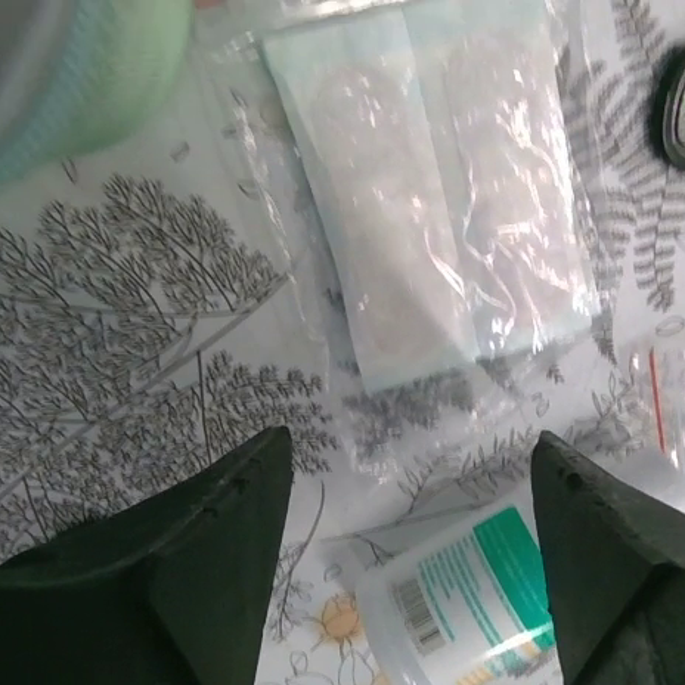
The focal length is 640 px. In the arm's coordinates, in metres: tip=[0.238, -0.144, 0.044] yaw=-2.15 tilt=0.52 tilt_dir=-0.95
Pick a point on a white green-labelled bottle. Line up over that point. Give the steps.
White green-labelled bottle: at (480, 606)
Spot straight below the gripper: (389, 395)
Offset right in the image ≈ 0.020 m
Offset up in the image ≈ -0.052 m
Image right, in the arm's axes = (cos(yaw), sin(yaw)) = (cos(-2.15), sin(-2.15)) = (-0.547, -0.837)
Image up, in the arm's axes = (-sin(yaw), cos(yaw)) = (0.837, -0.547)
Move = offset right * image right + offset up * image up = 0.020 * (-0.547, -0.837) + (-0.052) * (0.837, -0.547) = (-0.054, 0.012) m
Goal = tip + move = (0.238, -0.144) + (-0.054, 0.012) = (0.184, -0.132) m
Length of the move = sqrt((-0.054)^2 + 0.012^2) = 0.055 m
Lined up to begin with (within 0.02 m)? 0.055 >= 0.02, so no
